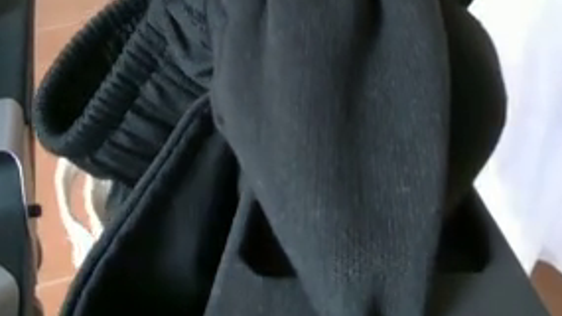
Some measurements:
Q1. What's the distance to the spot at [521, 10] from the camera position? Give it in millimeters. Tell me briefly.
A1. 658 millimeters or so.

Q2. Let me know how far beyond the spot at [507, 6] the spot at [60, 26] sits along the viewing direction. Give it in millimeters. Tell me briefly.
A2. 1106 millimeters.

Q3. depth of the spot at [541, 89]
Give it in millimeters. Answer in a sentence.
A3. The depth is 705 millimeters.

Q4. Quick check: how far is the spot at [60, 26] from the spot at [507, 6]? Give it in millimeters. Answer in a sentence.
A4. That's roughly 1414 millimeters.

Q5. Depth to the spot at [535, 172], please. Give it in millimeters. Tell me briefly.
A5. 785 millimeters.

